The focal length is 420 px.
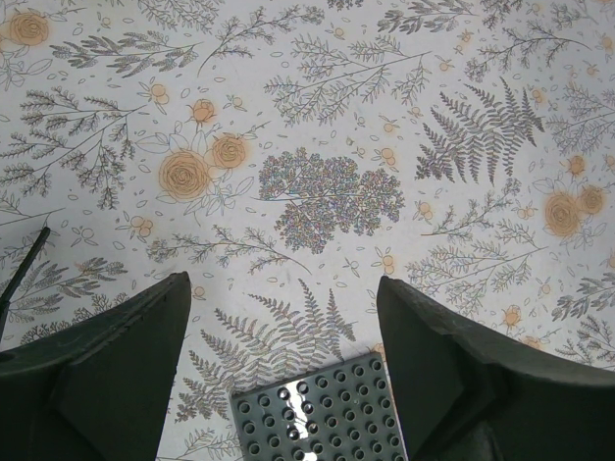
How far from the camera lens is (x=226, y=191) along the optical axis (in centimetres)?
34.1

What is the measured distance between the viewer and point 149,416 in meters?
0.107

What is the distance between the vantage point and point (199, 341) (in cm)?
32.4

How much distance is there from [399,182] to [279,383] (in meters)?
0.202

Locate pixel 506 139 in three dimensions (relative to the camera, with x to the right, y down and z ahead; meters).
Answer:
(0.195, -0.089, 0.422)

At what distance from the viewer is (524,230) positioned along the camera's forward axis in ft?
1.368

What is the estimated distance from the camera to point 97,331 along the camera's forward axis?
9.0cm

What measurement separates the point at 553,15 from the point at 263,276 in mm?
410

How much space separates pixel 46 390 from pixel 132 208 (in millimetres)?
278

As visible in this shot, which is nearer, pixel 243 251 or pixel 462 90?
pixel 243 251

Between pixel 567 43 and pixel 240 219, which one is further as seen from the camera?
pixel 567 43

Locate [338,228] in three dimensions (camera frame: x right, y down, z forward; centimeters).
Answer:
(2.6, -0.2, 36.5)

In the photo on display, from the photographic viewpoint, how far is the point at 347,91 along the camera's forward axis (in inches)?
14.95

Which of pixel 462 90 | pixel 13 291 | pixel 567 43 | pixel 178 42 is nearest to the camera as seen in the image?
pixel 13 291

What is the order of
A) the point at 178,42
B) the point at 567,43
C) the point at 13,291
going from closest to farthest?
the point at 13,291
the point at 178,42
the point at 567,43

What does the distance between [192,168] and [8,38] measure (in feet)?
0.547

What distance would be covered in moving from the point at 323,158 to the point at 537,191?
22.2cm

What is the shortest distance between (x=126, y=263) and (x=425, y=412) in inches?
10.73

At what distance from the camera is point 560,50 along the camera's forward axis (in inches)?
17.78

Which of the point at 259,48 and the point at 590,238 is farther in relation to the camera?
the point at 590,238

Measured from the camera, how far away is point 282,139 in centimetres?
35.9

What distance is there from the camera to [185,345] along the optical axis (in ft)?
1.052

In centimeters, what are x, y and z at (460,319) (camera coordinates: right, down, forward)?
(3.6, 2.1, 10.2)
